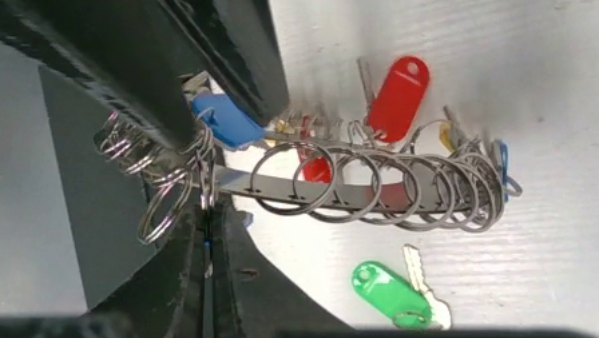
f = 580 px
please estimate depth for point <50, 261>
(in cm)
Roughly 41.2 centimetres.
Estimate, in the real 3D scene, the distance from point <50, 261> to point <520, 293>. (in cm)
Roughly 31.3 centimetres in a straight line.
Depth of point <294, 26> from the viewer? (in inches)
It's 13.0 inches away.
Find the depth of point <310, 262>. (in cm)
Depth: 35.3 centimetres.
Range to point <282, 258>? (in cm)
I'd say 35.7 centimetres.
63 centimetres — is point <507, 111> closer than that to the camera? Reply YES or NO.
YES
